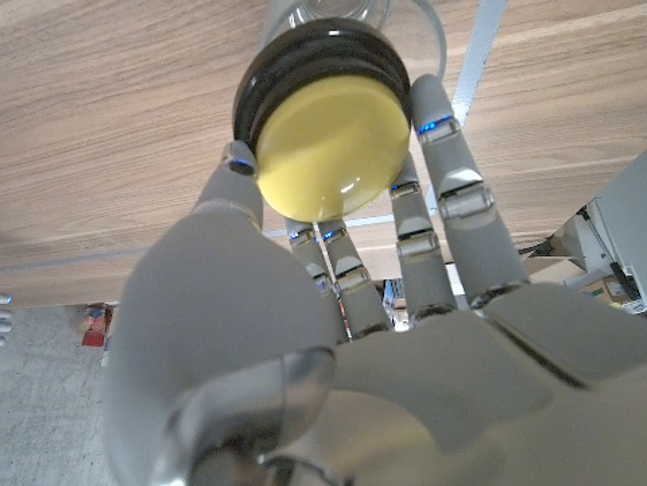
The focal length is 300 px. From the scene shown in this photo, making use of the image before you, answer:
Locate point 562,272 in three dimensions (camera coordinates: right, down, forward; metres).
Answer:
(1.158, 0.136, 1.586)

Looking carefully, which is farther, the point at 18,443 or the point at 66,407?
the point at 66,407

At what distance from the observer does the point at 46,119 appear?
28.1 centimetres

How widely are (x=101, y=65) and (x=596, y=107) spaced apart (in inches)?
17.99

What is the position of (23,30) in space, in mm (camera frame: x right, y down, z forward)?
(-232, -151, 215)

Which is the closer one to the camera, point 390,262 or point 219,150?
point 219,150

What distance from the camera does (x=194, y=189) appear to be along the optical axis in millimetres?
392

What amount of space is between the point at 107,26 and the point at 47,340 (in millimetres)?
1250

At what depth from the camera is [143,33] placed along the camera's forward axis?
0.226 m

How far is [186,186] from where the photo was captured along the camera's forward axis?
1.265 ft

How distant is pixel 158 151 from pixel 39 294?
0.748 m

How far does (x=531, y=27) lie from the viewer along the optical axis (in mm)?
252

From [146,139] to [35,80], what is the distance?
0.095 meters

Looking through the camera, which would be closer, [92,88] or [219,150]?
[92,88]

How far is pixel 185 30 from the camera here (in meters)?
0.228

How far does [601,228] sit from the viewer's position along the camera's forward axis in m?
1.404

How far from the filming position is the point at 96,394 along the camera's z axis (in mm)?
1163
